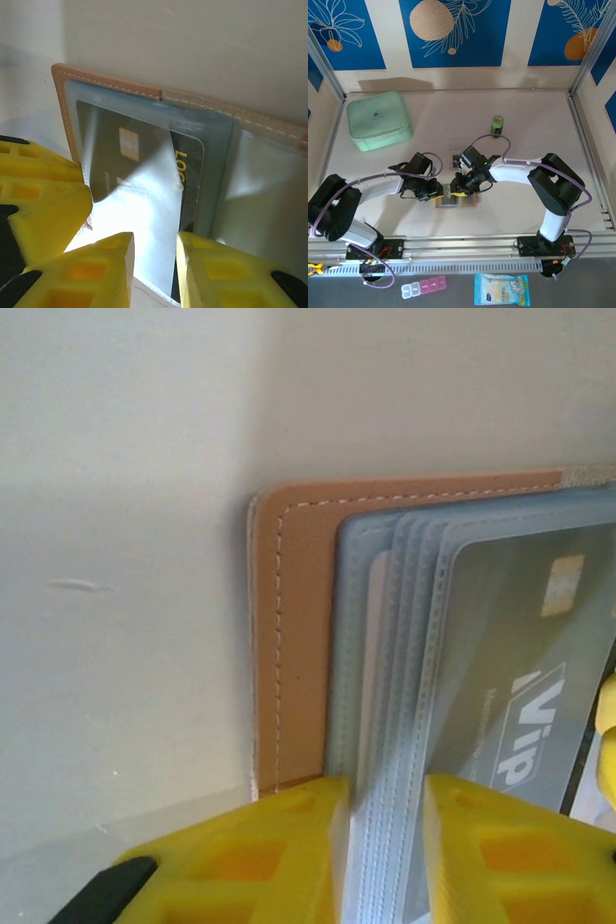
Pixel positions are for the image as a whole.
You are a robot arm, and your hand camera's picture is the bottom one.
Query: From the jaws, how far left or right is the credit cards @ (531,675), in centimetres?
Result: right by 2.8 cm
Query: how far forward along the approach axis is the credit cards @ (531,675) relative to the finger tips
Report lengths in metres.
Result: 0.014 m
